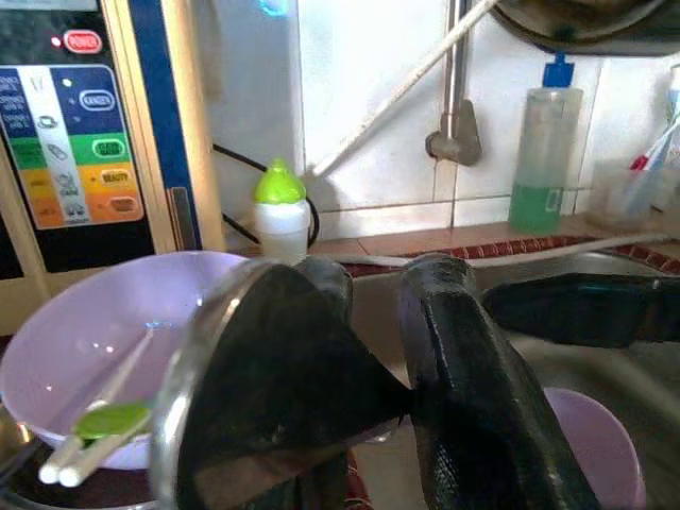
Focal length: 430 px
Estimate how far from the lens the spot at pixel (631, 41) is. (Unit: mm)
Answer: Approx. 513 millimeters.
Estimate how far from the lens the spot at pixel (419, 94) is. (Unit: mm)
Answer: Approx. 488 millimeters.
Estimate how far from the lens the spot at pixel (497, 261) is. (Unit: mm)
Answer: Approx. 476 millimeters.
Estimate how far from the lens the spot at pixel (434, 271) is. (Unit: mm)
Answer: Approx. 94 millimeters.
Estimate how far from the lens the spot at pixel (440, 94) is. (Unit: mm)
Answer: Approx. 492 millimeters.
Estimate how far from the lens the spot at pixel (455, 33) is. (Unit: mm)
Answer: Approx. 408 millimeters.
